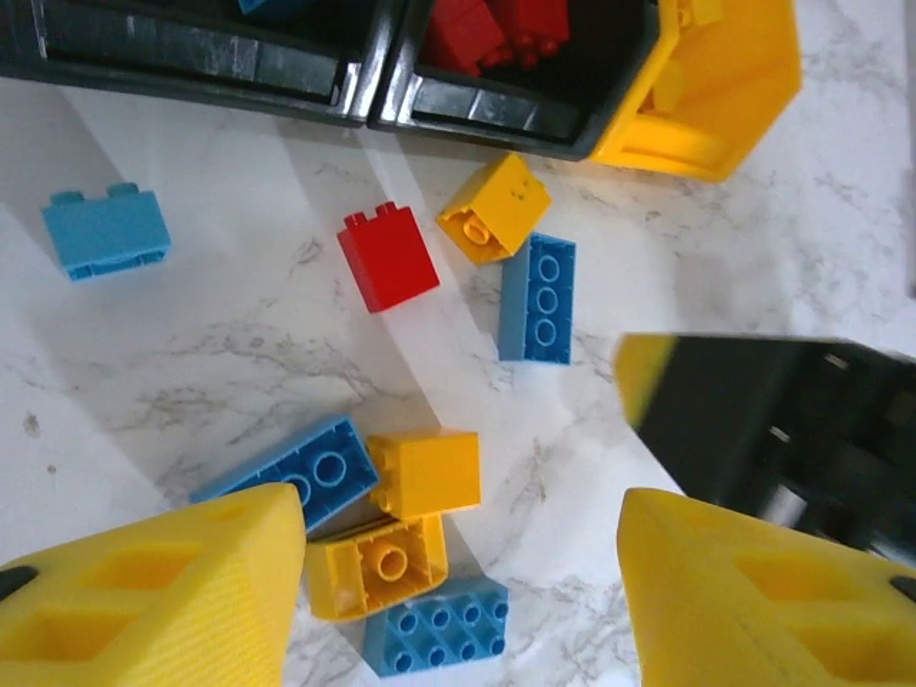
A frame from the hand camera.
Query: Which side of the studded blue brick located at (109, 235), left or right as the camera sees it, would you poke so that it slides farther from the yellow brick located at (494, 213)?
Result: Right.
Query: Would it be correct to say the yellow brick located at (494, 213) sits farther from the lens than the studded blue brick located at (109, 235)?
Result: Yes.
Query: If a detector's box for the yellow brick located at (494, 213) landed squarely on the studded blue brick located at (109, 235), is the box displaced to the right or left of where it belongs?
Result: Left.
